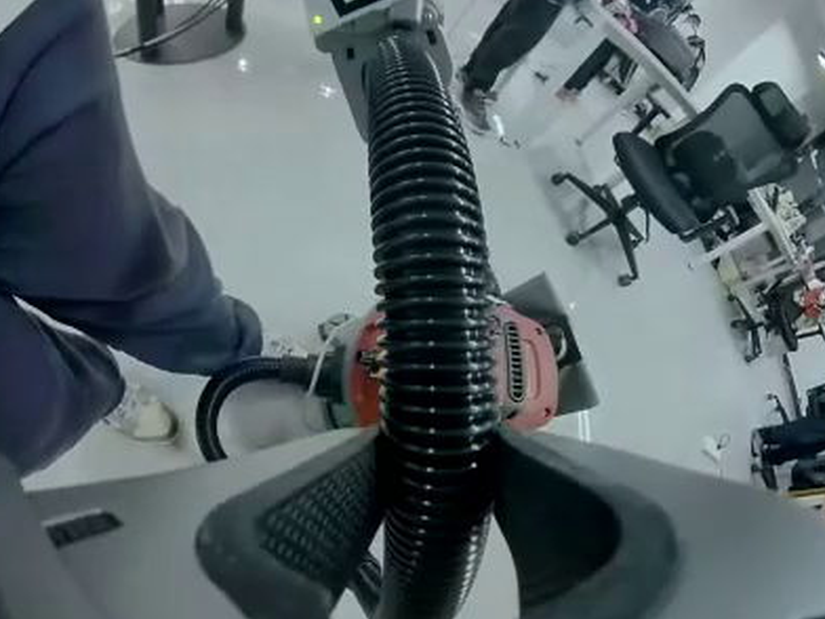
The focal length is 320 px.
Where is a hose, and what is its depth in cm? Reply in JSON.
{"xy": [428, 342], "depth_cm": 9.6}
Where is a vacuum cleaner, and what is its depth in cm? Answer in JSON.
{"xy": [518, 363], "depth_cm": 38.6}
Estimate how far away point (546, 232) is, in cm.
135.5
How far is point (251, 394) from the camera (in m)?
0.617
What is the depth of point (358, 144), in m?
1.058
